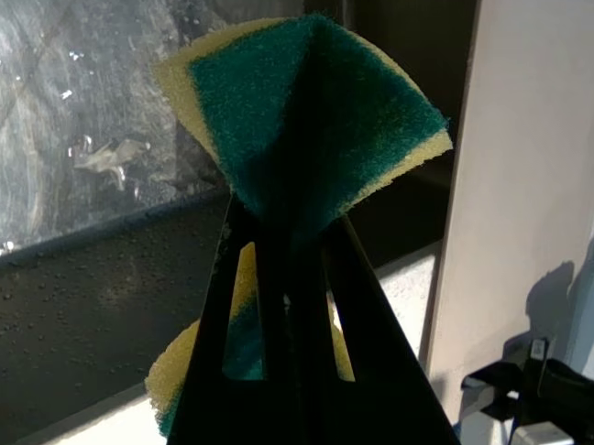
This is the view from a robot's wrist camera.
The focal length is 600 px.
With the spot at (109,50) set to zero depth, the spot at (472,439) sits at 18.1 centimeters.
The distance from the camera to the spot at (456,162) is 46.5 centimeters.
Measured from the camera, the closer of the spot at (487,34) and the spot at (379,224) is the spot at (487,34).
